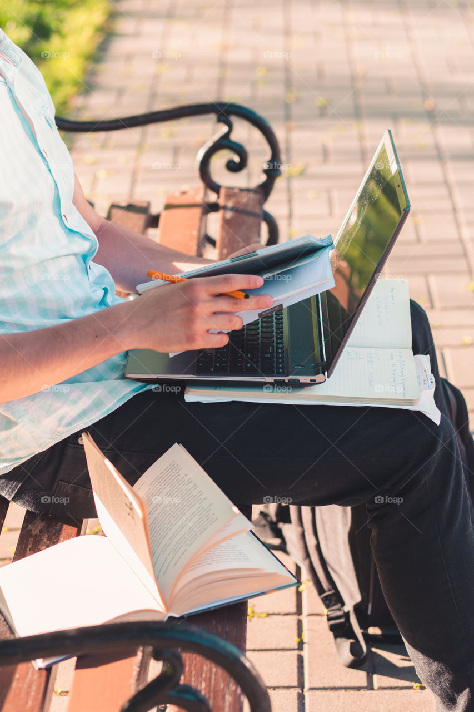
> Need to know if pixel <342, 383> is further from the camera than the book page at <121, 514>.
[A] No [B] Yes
B
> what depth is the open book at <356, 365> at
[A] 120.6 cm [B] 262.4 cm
A
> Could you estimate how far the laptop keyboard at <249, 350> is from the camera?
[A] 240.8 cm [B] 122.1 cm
B
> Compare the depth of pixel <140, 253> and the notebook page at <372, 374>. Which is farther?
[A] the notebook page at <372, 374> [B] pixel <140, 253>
B
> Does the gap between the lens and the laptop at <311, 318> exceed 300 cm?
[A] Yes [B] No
B
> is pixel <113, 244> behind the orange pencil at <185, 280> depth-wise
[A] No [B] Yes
B
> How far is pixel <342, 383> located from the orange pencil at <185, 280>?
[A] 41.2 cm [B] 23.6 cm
B
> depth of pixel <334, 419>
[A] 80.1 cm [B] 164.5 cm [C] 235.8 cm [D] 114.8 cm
D
